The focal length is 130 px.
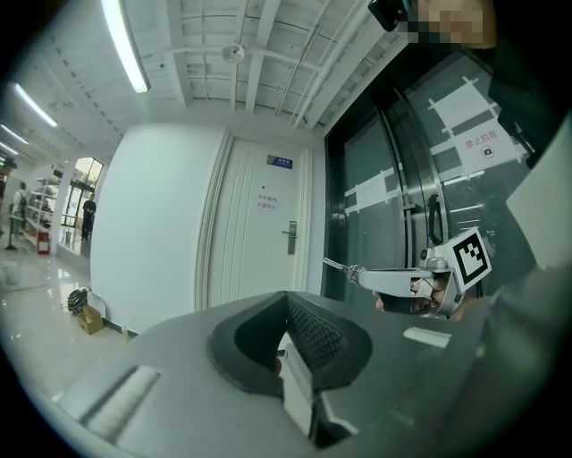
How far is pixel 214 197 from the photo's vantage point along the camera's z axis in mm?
1146

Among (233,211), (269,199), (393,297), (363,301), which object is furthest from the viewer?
(269,199)

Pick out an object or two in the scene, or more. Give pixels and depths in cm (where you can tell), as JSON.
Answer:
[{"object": "key", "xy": [336, 265]}, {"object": "lock", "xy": [291, 237], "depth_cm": 134.0}]

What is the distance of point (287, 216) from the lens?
1.360 metres

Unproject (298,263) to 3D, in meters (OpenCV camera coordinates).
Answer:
(0.112, 0.367, 1.292)

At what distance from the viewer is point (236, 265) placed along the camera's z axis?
3.797ft

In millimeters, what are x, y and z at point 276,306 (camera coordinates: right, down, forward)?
(-8, 58, 89)

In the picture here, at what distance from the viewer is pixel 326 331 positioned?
6.2cm

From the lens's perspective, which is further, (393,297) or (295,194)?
(295,194)

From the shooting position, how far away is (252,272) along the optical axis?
1190mm

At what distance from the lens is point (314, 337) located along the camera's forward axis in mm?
70

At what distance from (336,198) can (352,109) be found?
3.475 feet

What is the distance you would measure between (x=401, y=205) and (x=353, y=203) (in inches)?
22.05

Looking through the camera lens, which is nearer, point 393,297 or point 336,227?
point 393,297

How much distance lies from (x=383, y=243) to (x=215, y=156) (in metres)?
1.671

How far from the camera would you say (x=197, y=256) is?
101.9 centimetres

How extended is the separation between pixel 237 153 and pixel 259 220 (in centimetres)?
76.8

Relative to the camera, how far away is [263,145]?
4.549ft
